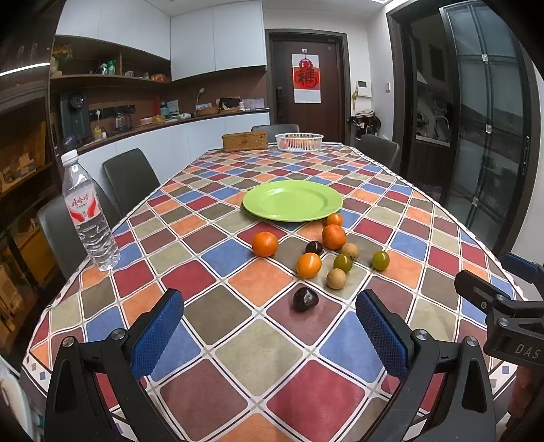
straight-line distance the dark plum @ (313, 247) to the white basket @ (299, 141)	822 mm
the counter @ (217, 307) camera depth	239 mm
depth at point (414, 164)	1747 mm
distance camera to the dark plum @ (313, 247)	301 mm
the larger orange @ (333, 237) ↔ the woven box @ (244, 141) distance	951 mm
